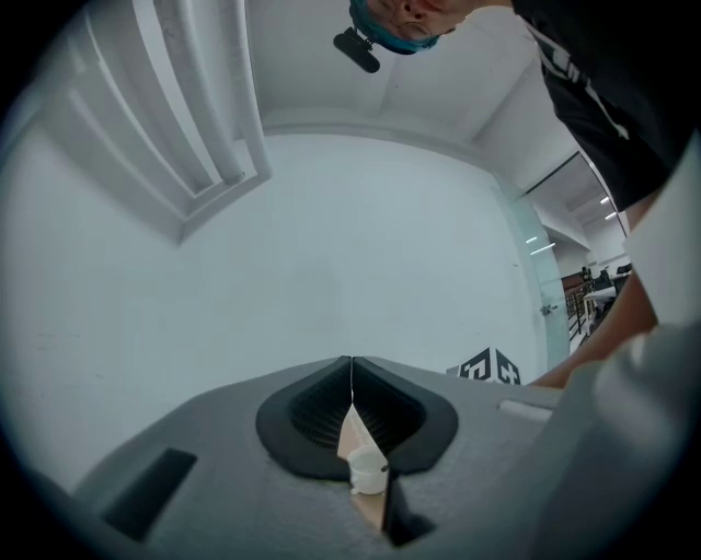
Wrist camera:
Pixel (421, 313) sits 0.759 metres from the camera.
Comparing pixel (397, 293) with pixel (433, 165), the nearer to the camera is pixel (397, 293).
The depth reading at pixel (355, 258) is 0.782 metres.
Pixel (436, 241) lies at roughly 0.880 metres from the camera.
